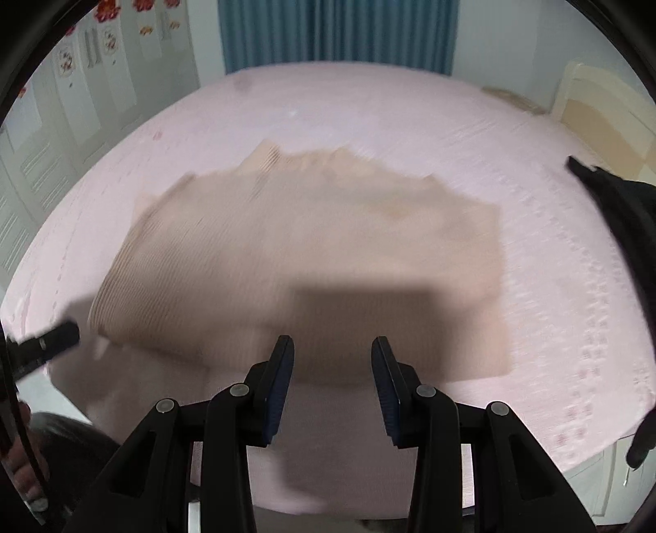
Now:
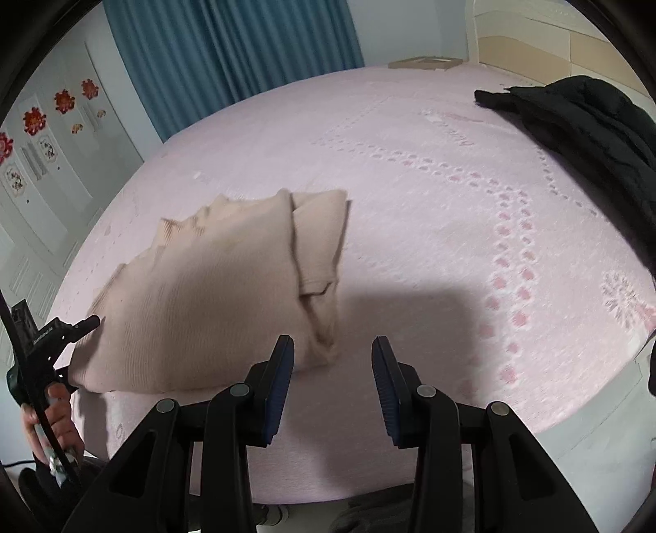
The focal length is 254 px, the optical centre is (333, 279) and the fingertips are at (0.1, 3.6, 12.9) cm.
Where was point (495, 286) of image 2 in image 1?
[586, 341]
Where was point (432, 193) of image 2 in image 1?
[550, 243]
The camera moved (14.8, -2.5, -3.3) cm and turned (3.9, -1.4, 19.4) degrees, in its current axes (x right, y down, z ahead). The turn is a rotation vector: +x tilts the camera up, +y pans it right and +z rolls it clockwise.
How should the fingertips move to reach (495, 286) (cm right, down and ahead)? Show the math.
In image 1: (586, 341)
Lens distortion: too large to triangulate
Estimated depth ≈ 18.6 cm
Right of the camera ≈ 13.9 cm
Down from the camera ≈ 0.6 cm
Offset = (right, down, depth) - fingertips = (13.9, 0.6, 18.6) - (0.1, 3.6, 12.9) = (13.8, -3.0, 5.7) cm
Is that point where the fingertips would close? no
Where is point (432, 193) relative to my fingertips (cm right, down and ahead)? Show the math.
In image 1: (550, 243)
Lens distortion: too large to triangulate
Estimated depth ≈ 27.7 cm
Right of the camera ≈ 12.0 cm
Down from the camera ≈ -10.4 cm
Offset = (right, down, depth) - fingertips = (12.0, -10.4, 27.7) - (0.1, 3.6, 12.9) = (11.9, -14.0, 14.8) cm
Is that point where the fingertips would close? no
